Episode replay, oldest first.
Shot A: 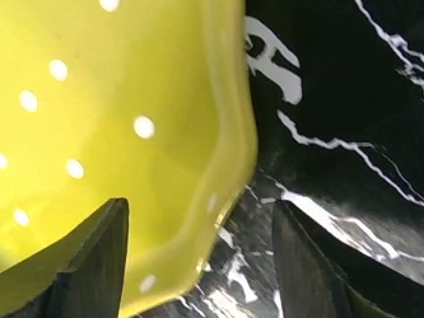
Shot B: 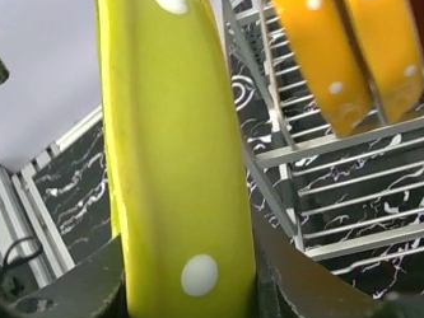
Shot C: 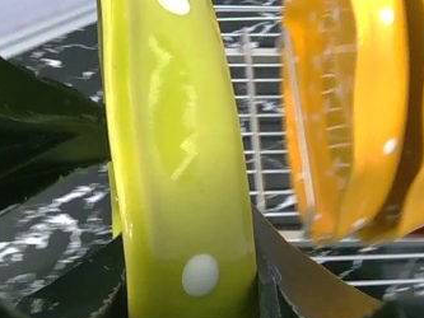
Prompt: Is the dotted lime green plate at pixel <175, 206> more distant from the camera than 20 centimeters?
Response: no

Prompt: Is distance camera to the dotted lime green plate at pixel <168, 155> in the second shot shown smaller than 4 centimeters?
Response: no

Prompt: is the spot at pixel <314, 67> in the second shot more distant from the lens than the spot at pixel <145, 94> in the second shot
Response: yes

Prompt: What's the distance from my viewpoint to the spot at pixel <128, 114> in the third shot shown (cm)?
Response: 9

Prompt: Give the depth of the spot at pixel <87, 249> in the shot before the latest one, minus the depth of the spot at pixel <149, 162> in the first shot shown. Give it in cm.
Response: 44

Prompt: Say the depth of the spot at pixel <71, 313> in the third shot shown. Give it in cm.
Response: 7

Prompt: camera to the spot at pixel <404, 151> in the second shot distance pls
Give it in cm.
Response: 52

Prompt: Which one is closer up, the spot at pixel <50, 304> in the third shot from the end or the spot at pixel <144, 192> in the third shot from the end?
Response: spot at pixel <50, 304> in the third shot from the end

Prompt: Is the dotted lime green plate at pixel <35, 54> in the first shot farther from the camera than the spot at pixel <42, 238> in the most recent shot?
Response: no

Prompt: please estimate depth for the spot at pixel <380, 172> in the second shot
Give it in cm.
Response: 52

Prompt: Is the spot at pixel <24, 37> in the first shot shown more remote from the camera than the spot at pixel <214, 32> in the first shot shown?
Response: yes

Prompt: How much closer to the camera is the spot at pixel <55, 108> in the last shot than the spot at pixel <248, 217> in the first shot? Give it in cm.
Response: 4

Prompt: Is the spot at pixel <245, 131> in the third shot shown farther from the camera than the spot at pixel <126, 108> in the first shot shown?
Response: yes

